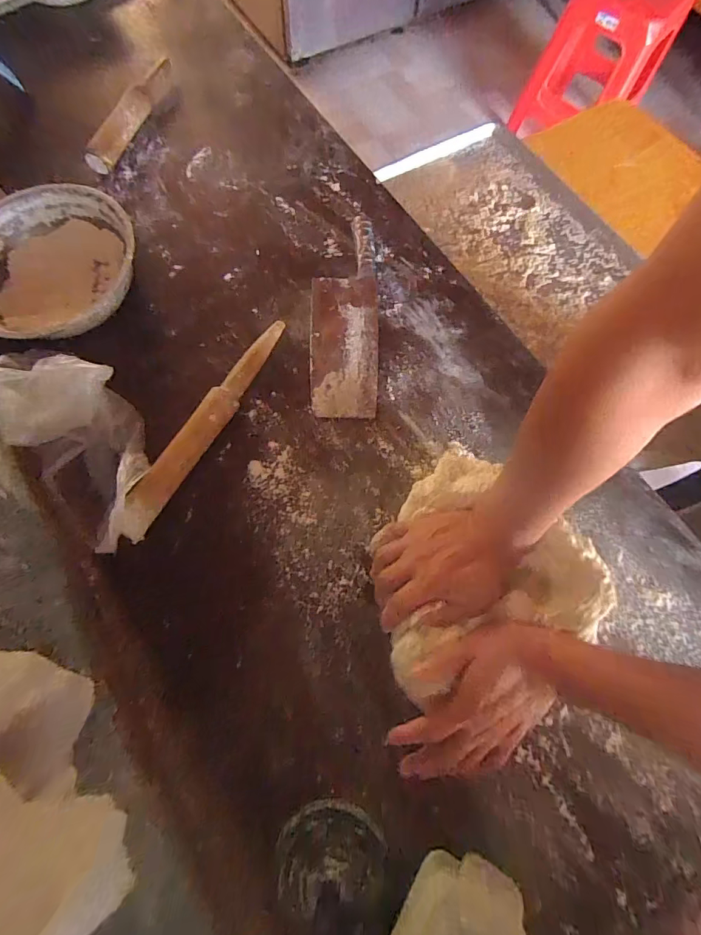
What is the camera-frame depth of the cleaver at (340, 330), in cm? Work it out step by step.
Edge pixels: (356, 216), (356, 420)
Real span across the line of sight ≈ 27.2 cm
Span in the image = 420 - 216 = 204 px
Focal length ≈ 430 px
Depth = focal length * real span / span in the image = 430 * 27.2 / 204 = 57.3 cm
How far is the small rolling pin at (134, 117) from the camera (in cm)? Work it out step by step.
Edge pixels: (170, 61), (91, 169)
Real span across the line of sight ≈ 21.1 cm
Span in the image = sqrt((170 - 91)^2 + (169 - 61)^2) = 134 px
Depth = focal length * real span / span in the image = 430 * 21.1 / 134 = 67.7 cm
